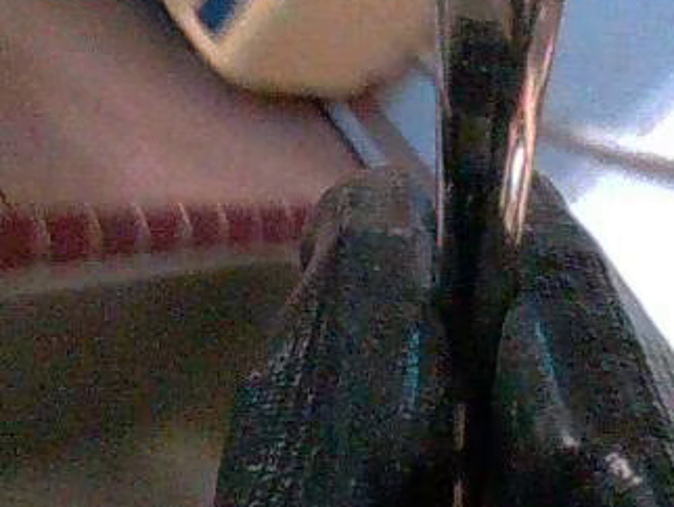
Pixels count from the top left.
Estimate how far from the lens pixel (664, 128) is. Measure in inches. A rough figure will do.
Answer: 15 in
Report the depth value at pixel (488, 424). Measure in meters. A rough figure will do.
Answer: 0.07 m
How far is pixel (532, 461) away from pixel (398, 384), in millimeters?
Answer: 11 mm
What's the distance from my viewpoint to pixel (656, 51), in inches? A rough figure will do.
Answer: 15 in
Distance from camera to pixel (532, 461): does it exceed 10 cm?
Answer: no
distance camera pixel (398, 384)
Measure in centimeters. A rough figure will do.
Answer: 6 cm
